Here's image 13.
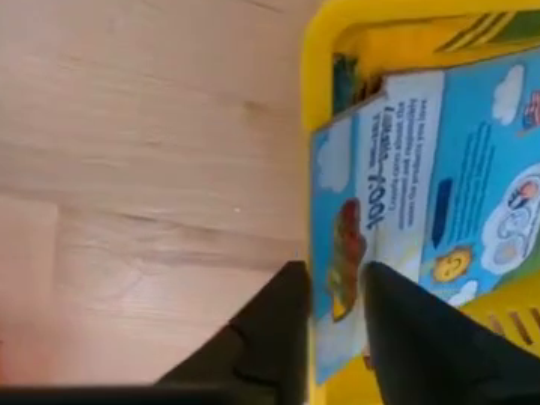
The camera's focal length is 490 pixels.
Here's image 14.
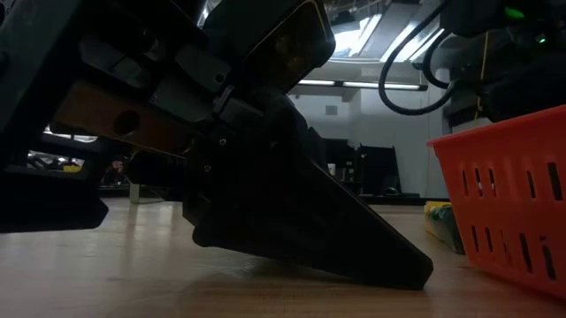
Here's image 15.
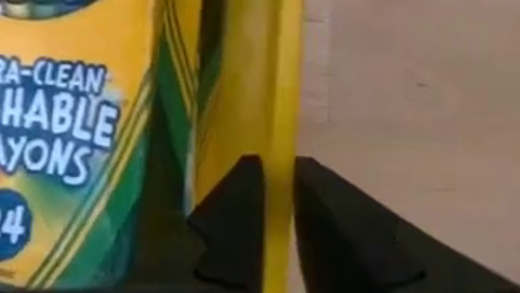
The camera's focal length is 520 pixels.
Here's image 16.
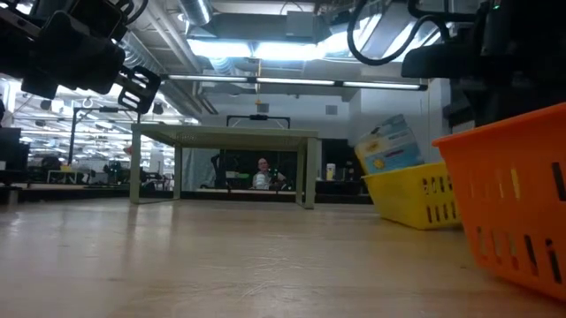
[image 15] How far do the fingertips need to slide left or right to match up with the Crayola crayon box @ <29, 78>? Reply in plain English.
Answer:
Should be 4.9 cm to the left.
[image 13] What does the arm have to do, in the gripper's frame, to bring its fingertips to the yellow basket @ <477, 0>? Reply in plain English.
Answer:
2.1 cm to the right, 5.9 cm up and 0.5 cm back to reach the yellow basket @ <477, 0>.
